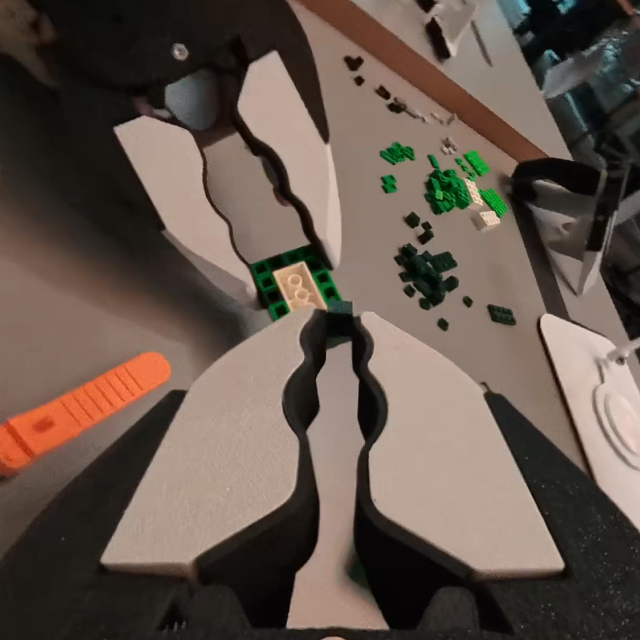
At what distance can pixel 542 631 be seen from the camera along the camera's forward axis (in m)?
0.052

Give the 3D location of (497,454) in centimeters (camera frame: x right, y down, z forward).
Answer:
(3.2, 2.4, 7.8)

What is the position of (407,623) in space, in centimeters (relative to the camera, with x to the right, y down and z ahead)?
(4.2, 14.2, 20.3)

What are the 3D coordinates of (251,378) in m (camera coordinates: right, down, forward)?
(-0.014, 0.013, 0.098)

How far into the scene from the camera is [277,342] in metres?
0.110

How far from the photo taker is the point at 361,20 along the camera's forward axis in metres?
0.501

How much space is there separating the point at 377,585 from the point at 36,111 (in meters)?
0.269

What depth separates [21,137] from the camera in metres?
0.230

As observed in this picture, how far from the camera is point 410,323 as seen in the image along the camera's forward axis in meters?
0.328

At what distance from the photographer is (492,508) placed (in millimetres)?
68

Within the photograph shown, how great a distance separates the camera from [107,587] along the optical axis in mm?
59

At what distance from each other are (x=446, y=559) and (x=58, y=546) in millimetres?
55

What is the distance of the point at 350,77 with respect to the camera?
471mm

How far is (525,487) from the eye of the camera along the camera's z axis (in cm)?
7.1
